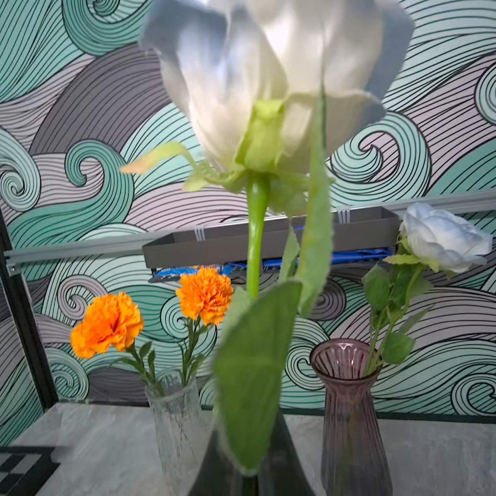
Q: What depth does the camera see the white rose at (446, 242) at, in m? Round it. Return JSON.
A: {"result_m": 0.28}
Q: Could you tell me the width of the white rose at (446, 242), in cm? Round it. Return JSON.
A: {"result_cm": 6}
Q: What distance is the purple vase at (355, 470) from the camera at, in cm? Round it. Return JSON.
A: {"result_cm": 39}
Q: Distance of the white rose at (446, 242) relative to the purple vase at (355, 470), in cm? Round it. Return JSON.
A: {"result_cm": 32}
